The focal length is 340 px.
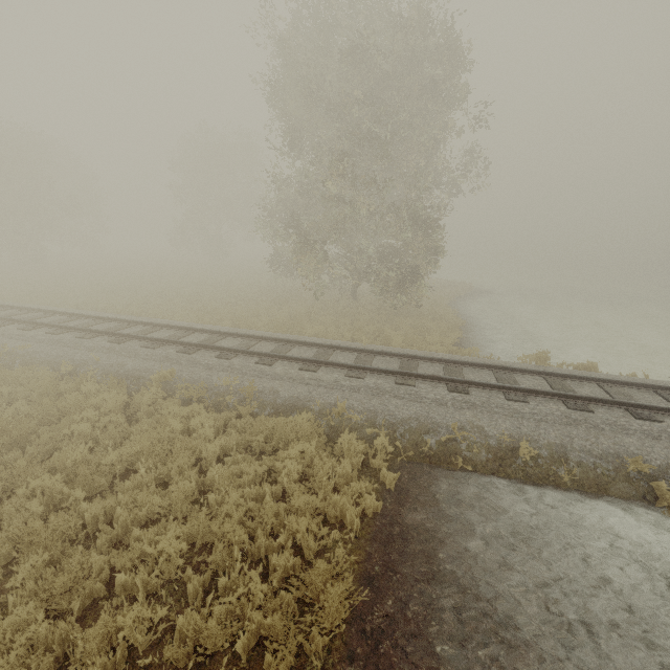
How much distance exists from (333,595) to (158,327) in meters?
12.1

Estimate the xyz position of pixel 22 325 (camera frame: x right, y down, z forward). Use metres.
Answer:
(-12.17, -0.39, 13.05)

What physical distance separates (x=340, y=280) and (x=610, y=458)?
1861 cm

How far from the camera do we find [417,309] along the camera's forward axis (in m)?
20.2

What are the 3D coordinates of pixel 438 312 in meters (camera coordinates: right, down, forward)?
(5.81, -1.27, 18.88)

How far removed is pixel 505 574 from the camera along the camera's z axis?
486 cm

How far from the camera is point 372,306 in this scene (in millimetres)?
19672

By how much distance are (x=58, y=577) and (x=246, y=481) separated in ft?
8.68

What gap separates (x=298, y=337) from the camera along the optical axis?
1345 centimetres

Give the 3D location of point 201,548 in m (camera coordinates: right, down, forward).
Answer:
(-1.99, 3.17, 4.99)

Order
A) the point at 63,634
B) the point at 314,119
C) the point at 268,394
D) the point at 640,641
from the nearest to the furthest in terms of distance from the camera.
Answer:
the point at 63,634 → the point at 640,641 → the point at 268,394 → the point at 314,119

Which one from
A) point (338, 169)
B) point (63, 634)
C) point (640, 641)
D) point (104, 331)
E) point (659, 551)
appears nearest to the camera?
point (63, 634)

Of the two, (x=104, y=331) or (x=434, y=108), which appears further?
(x=434, y=108)

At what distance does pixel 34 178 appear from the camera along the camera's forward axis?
94.9 ft

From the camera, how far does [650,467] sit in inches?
255

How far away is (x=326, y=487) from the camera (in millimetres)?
5859

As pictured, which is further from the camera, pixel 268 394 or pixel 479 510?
pixel 268 394

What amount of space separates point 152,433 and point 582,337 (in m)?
20.6

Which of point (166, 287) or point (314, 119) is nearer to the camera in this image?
point (314, 119)

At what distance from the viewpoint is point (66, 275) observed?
2775 cm

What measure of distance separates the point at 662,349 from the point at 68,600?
23935mm

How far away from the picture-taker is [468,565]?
16.3ft
